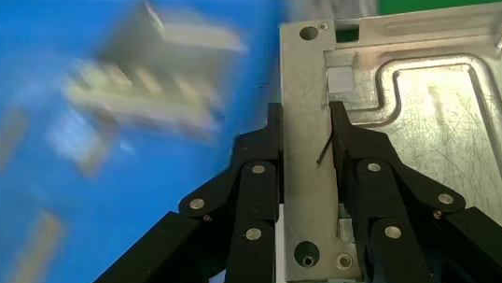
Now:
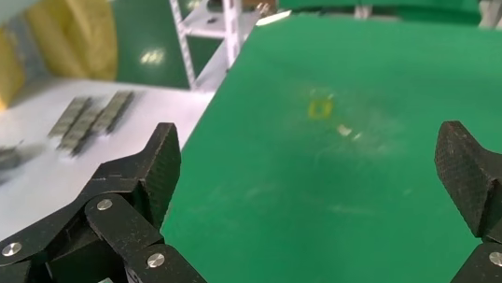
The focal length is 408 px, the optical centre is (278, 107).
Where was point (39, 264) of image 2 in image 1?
on the gripper
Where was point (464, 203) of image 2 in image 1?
on the gripper
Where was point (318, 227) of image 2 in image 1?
out of view
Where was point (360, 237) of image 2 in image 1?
out of view
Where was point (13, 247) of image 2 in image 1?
on the gripper
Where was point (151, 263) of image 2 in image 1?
on the gripper
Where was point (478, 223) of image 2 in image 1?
on the gripper
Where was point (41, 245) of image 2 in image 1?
on the gripper
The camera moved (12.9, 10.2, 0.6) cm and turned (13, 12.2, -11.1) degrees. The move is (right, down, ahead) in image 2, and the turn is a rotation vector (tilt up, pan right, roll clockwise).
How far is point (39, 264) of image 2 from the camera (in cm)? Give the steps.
Match in image 1: it moves with the camera, so can't triangulate
Depth by eye ≈ 9.3 cm
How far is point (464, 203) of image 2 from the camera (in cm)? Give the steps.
Match in image 1: it moves with the camera, so can't triangulate
Depth by eye ≈ 13.4 cm
